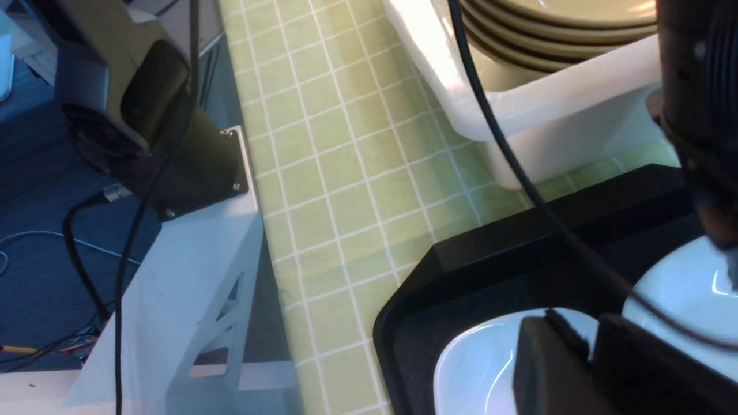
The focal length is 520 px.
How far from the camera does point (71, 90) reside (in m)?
0.361

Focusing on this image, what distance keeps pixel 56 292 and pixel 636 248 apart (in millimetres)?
1458

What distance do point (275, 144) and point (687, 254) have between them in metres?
0.334

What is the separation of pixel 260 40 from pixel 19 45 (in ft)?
2.112

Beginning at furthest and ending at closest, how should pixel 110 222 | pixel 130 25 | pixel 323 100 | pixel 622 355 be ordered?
pixel 110 222 > pixel 323 100 > pixel 130 25 > pixel 622 355

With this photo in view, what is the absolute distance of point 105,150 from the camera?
40.3 cm

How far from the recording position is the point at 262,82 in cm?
51.4

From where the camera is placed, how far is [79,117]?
1.236 feet

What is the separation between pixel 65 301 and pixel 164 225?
108.8cm

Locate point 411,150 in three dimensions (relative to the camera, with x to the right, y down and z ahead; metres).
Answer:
(0.036, -0.054, 0.437)

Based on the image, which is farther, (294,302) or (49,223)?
(49,223)

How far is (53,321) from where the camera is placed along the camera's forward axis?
1355 mm

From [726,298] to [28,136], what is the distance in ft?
6.243

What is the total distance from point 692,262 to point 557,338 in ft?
0.926

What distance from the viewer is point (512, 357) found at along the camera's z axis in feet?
1.114

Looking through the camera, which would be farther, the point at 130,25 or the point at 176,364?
the point at 176,364

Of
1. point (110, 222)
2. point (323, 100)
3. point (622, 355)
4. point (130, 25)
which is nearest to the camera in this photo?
point (622, 355)

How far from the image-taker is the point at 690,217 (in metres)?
0.356

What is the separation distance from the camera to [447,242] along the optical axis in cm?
37.1

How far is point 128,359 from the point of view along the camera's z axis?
49.9 centimetres

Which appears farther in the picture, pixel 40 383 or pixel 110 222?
pixel 110 222

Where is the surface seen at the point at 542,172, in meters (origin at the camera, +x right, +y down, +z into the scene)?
(0.126, -0.031, 0.377)

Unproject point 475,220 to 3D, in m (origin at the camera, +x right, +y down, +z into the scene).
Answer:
(0.082, 0.004, 0.396)
